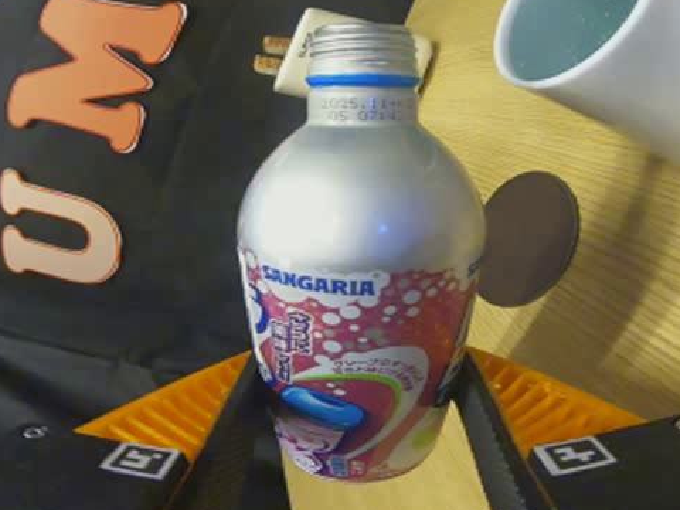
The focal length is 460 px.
2.6 cm of clearance, enough for the bottle? -> No.
Measure the cup at (645, 43) to the coaster at (529, 238), straight line. Measure in centimetres. No need to be exact. -> Approximately 14 cm.
Say the depth of the cup. Measure in centimetres. No need to be exact. -> Approximately 8 cm.
Which of the bottle and the coaster is the camera farther from? -> The coaster.
